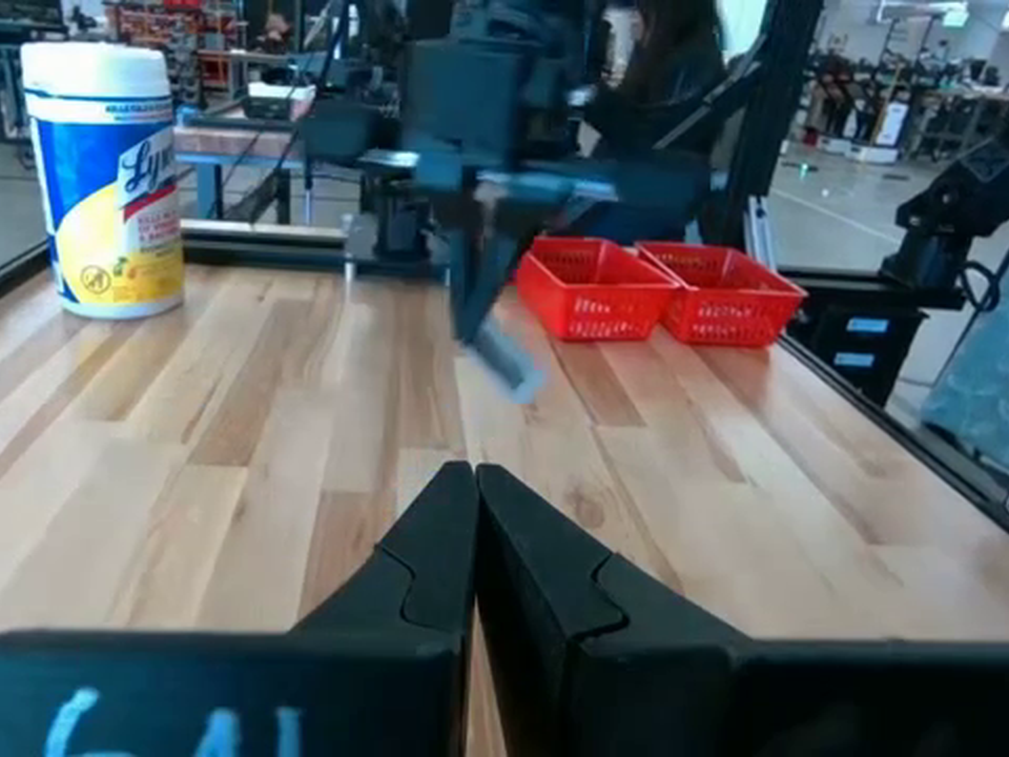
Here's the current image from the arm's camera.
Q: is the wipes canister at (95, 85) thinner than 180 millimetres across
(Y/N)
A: Y
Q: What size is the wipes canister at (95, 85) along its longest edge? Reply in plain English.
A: It measures roughly 210 millimetres.
